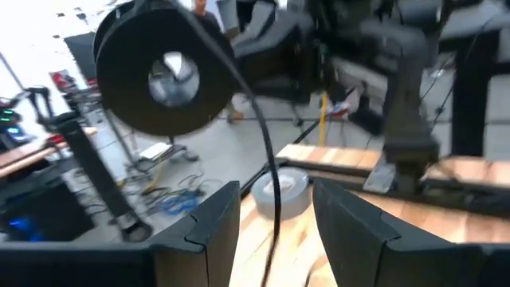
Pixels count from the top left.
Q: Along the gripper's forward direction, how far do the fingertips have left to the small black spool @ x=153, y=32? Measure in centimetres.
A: Roughly 4.0 cm.
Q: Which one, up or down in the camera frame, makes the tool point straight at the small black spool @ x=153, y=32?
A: Up.
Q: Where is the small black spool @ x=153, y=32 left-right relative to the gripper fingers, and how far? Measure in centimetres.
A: Left 6.1 cm.
